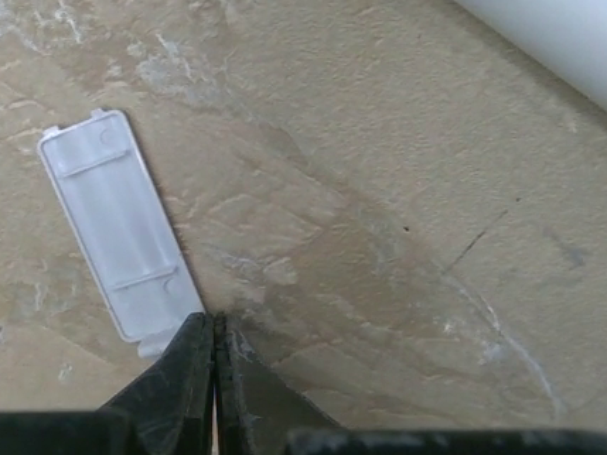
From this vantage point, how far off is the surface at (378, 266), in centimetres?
14.3 centimetres

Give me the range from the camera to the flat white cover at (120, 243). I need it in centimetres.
14.7 centimetres

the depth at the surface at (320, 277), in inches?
5.7 inches

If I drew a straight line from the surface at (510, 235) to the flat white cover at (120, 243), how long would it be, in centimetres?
8.9 centimetres

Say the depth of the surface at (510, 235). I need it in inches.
5.5 inches

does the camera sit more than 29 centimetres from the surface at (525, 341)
No

